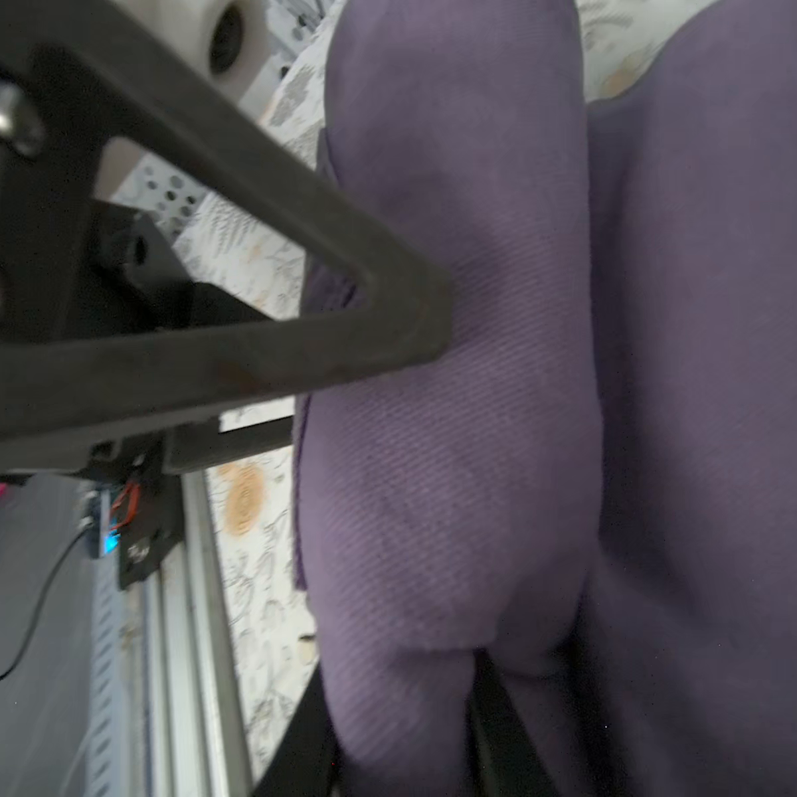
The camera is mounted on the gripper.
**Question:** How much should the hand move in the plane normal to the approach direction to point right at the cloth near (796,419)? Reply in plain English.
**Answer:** Aligning the claw with the cloth near (796,419) in gripper coordinates takes 80 millimeters right and 43 millimeters up.

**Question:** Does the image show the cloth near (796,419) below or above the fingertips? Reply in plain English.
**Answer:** The cloth near (796,419) appears above the fingertips in the image.

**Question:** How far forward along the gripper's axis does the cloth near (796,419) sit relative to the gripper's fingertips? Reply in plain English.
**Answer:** The approach-axis offset between the TCP and the cloth near (796,419) is 18 millimeters.

